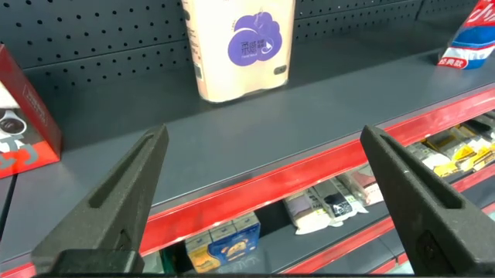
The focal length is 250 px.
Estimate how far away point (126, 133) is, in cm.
35.5
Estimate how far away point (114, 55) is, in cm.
42.4
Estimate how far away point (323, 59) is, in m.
0.504
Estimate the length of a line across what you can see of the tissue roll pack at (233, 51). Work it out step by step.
True size: about 15.2 cm
Opposite edges: (192, 51), (290, 51)
Size in the image = 290 - 192 = 98 px
